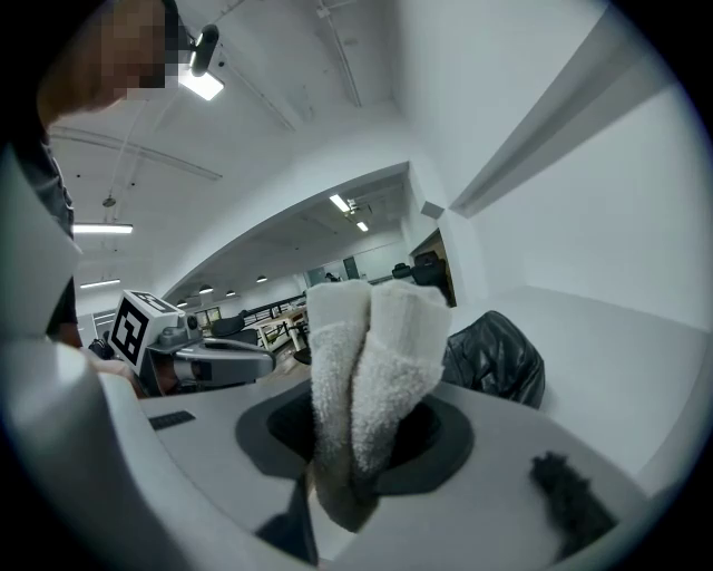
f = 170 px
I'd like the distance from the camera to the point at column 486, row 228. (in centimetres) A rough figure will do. It's roughly 113 cm from the lens.
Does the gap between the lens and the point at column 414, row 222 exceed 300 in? No
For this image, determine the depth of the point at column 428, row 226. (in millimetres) Maybe 2571 mm.
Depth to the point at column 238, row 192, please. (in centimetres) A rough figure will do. The point at column 238, row 192 sits about 207 cm away.
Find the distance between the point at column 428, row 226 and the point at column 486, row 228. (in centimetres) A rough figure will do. Estimated: 154 cm.
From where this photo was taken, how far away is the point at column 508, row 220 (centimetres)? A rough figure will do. 83 cm or so.
